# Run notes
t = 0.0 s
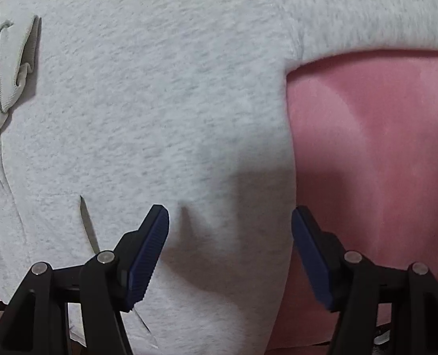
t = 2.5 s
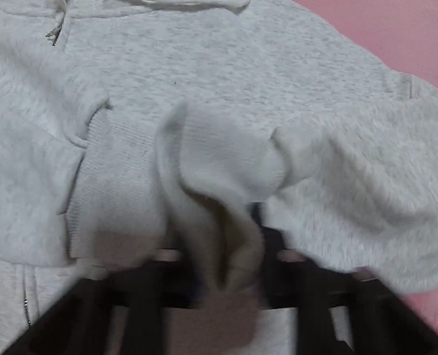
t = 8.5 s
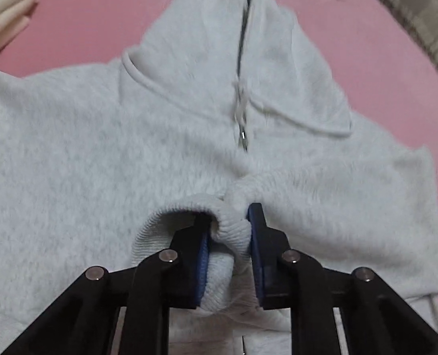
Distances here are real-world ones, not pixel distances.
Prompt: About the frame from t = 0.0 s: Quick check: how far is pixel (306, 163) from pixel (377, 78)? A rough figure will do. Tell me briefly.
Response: The Euclidean distance from pixel (306, 163) to pixel (377, 78) measures 6 centimeters.

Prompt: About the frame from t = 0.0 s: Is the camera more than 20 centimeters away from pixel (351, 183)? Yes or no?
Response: No.

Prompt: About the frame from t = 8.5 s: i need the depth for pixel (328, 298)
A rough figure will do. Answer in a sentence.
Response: The distance between the camera and pixel (328, 298) comes out to 6 centimeters.

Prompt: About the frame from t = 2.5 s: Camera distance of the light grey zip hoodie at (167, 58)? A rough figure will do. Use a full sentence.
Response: The distance between the camera and the light grey zip hoodie at (167, 58) comes out to 16 centimeters.

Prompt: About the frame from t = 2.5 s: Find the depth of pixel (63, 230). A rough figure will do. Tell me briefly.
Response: Pixel (63, 230) sits 13 centimeters from the camera.

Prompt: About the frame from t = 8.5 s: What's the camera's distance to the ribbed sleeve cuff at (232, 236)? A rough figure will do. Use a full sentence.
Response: The camera is separated from the ribbed sleeve cuff at (232, 236) by 10 centimeters.

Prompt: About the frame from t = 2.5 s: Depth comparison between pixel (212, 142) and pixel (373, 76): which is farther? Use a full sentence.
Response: Depth comparison of pixel (212, 142) and pixel (373, 76): the farther is pixel (373, 76).

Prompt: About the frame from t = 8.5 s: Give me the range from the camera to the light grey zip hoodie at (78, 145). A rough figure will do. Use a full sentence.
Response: Seen from the camera, the light grey zip hoodie at (78, 145) lies at a depth of 19 centimeters.

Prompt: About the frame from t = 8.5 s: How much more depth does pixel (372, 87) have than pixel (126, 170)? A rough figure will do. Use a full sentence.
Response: The camera's distance to pixel (372, 87) is greater than its distance to pixel (126, 170) by 18 centimeters.

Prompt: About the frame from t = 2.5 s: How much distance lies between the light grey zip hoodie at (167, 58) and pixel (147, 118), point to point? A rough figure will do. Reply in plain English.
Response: Straight-line distance, the light grey zip hoodie at (167, 58) to pixel (147, 118): 5 centimeters.

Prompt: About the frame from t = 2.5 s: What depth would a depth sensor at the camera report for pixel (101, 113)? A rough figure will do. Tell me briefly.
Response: Looking through the camera, pixel (101, 113) is about 14 centimeters away.

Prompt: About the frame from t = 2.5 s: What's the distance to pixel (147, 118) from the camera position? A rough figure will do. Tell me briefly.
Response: The z-distance from the camera to pixel (147, 118) is 15 centimeters.

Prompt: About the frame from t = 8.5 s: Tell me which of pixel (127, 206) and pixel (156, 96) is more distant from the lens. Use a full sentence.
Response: Between pixel (127, 206) and pixel (156, 96), the object deeper in the scene is pixel (156, 96).

